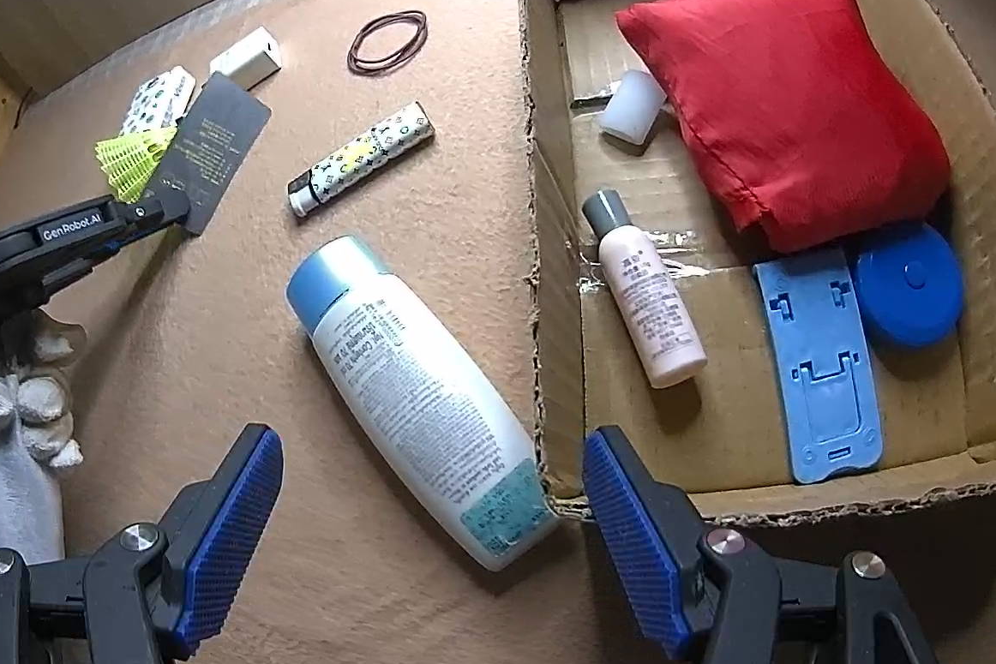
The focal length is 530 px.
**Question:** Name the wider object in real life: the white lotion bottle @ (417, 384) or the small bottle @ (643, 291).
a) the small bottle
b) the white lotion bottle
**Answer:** b

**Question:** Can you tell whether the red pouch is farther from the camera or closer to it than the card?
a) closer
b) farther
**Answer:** a

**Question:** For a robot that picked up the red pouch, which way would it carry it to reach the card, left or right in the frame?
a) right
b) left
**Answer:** b

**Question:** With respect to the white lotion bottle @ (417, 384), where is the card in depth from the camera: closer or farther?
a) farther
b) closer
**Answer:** a

